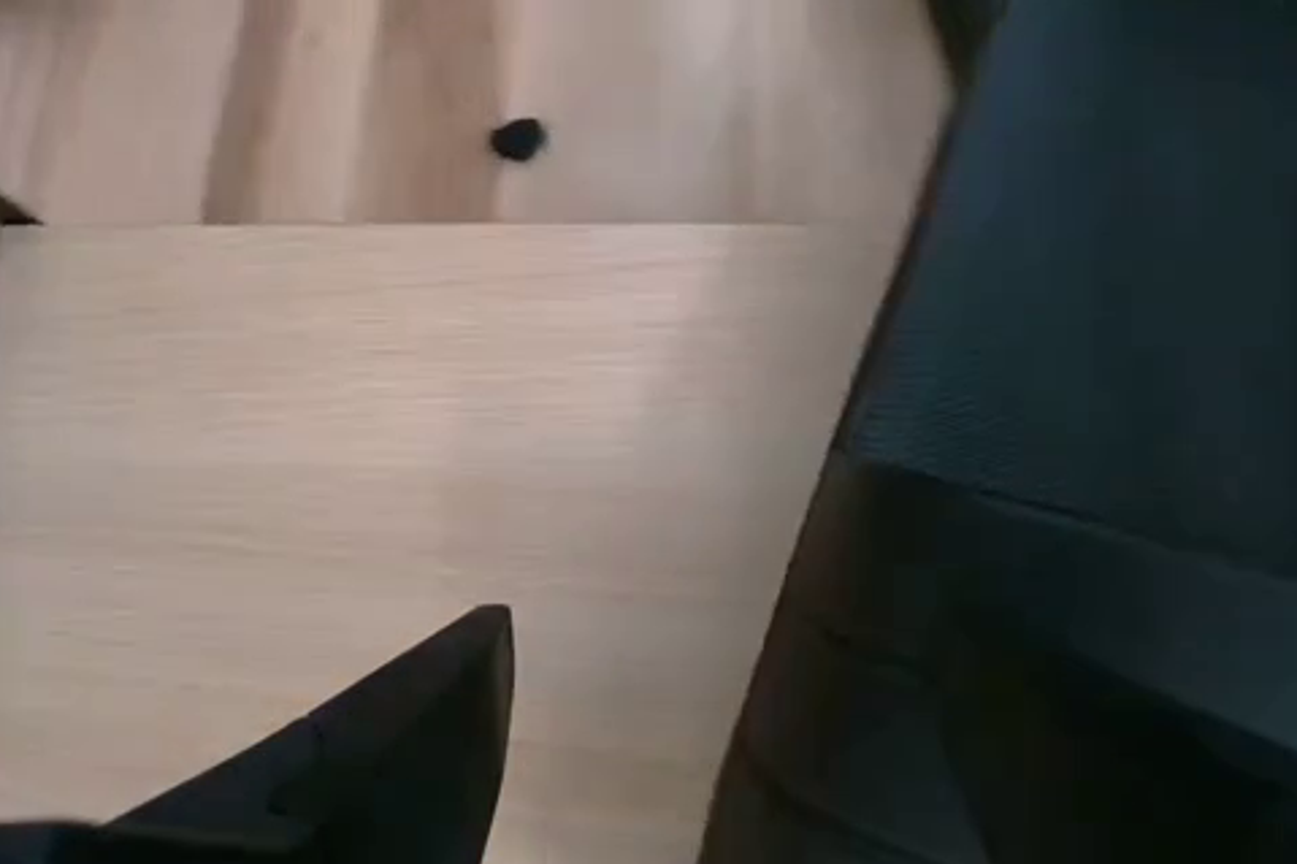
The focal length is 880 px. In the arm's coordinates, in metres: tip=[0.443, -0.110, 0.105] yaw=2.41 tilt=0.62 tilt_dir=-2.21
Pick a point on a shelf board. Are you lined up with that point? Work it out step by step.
Shelf board: pixel (366, 432)
Where the gripper would land if it went straight down: (726, 668)
Error right in the image ≈ -0.077 m
Error up in the image ≈ 0.049 m
Image right, in the arm's axes = (cos(yaw), sin(yaw)) = (cos(2.41), sin(2.41)) = (-0.744, 0.668)
Image up, in the arm's axes = (-sin(yaw), cos(yaw)) = (-0.668, -0.744)
Move = error right × image right + error up × image up = -0.077 × (-0.744, 0.668) + 0.049 × (-0.668, -0.744) = (0.025, -0.088) m
Target = tip + move = (0.443, -0.110) + (0.025, -0.088) = (0.468, -0.198) m
Length of the move = √(0.025² + (-0.088)²) = 0.091 m
Lined up (within 0.02 m)? 0.091 ≥ 0.02, so no
